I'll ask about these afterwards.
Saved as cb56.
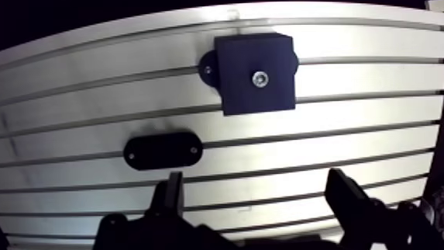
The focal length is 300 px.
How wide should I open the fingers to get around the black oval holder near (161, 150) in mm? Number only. 46
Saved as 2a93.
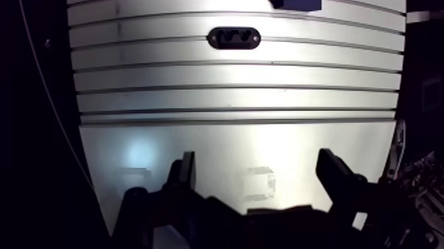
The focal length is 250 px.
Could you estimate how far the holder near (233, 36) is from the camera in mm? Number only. 463
